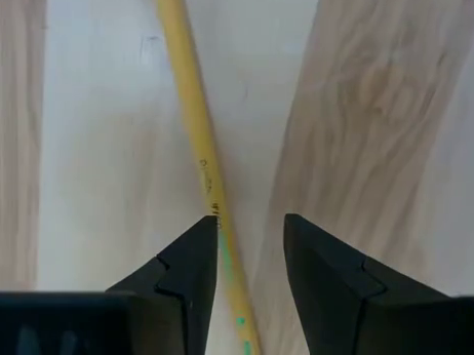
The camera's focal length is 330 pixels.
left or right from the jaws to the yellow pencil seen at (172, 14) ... left
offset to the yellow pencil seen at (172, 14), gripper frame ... 2.6 cm to the left, 6.7 cm up, 1.9 cm forward
